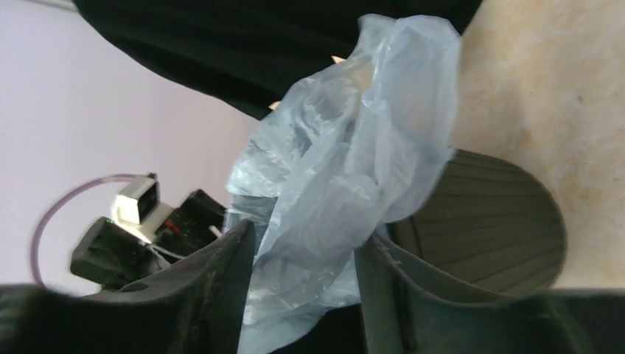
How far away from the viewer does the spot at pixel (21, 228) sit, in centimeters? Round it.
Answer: 66 cm
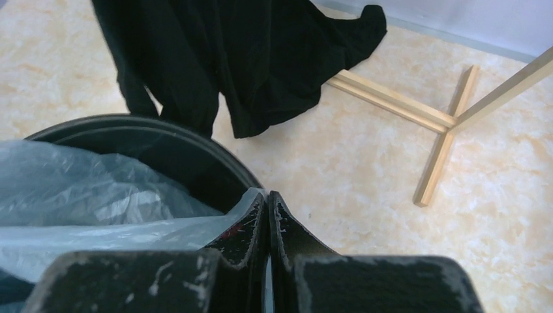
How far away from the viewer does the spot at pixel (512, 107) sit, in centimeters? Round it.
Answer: 49 cm
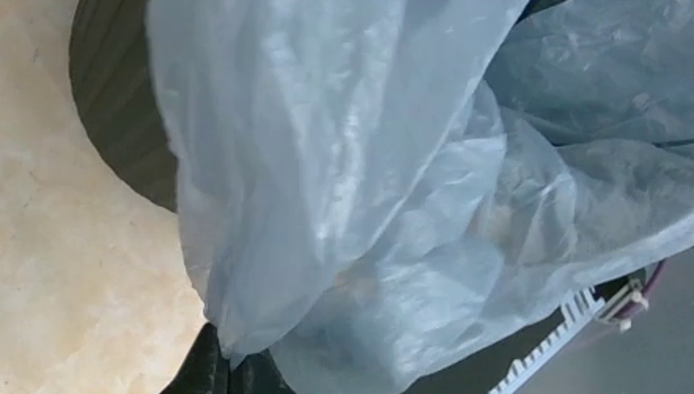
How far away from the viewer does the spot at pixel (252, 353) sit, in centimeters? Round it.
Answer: 12 cm
